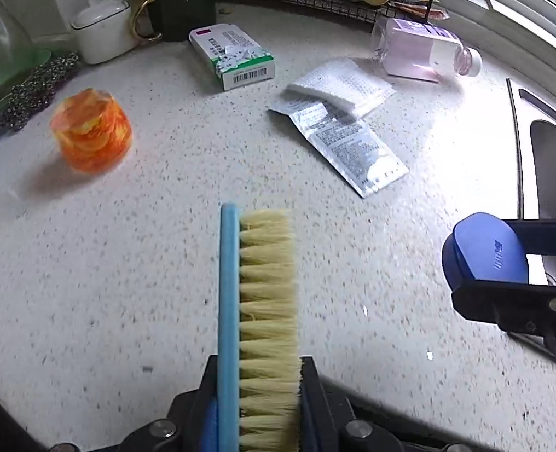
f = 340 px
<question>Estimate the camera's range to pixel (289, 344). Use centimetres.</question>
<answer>9.4 cm.</answer>
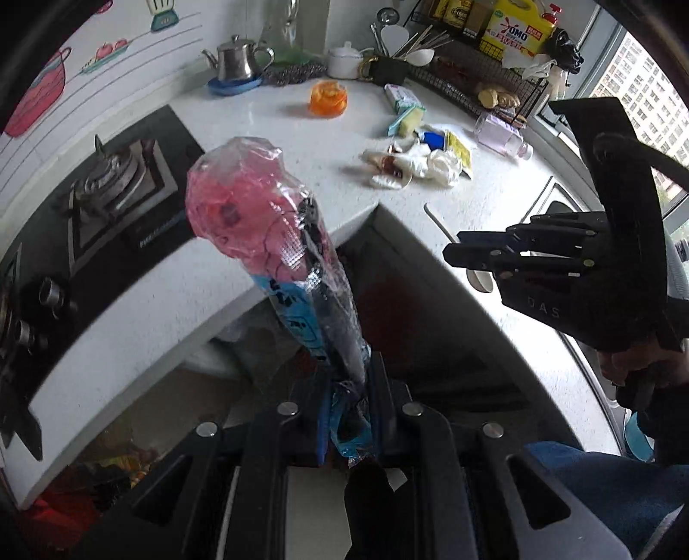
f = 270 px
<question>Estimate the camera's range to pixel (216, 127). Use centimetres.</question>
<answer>34.9 cm.</answer>
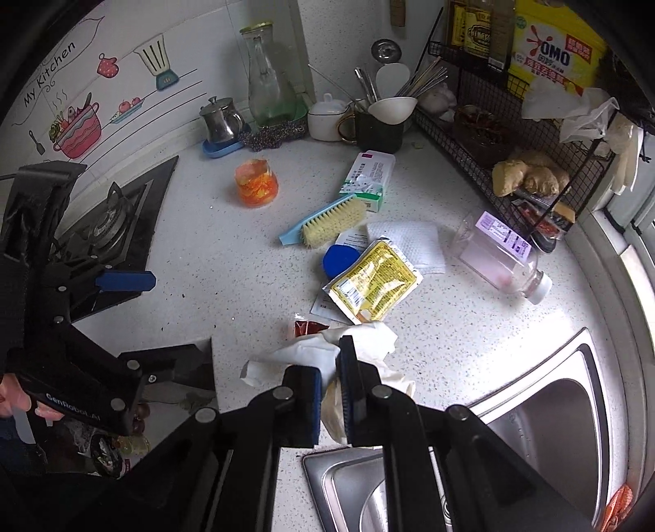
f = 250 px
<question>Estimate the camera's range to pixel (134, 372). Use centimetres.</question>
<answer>8.5 cm.</answer>
